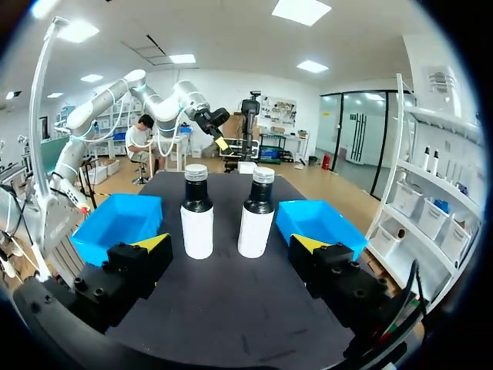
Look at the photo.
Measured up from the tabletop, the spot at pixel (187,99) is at 35.7 cm.
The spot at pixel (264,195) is 15.5 cm above the tabletop.
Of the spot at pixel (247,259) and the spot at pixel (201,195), the spot at pixel (201,195) is higher.
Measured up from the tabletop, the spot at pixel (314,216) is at 2.4 cm.
